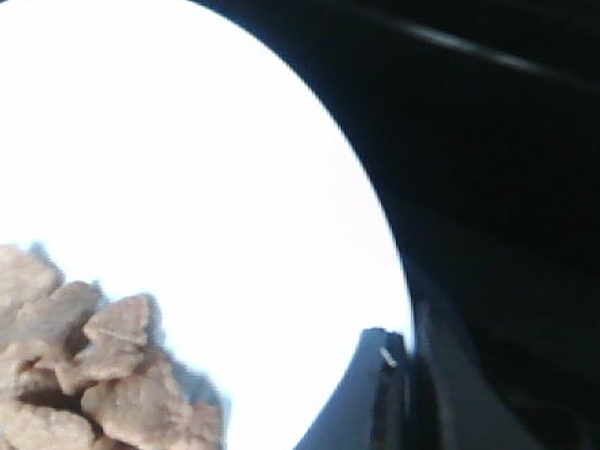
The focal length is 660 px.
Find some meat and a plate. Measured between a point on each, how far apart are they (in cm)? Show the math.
Meat: pixel (50, 435), depth ≈ 14.3 cm
Plate: pixel (149, 147), depth ≈ 14.8 cm
Offset in the image plane ≈ 6.5 cm
Depth offset = 14.8 - 14.3 = 0.5 cm
Distance = √(offset in the image plane² + depth offset²) = √(6.5² + 0.5²) = 6.5 cm
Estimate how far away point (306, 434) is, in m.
0.080
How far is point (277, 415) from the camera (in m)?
0.139
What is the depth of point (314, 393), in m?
0.134
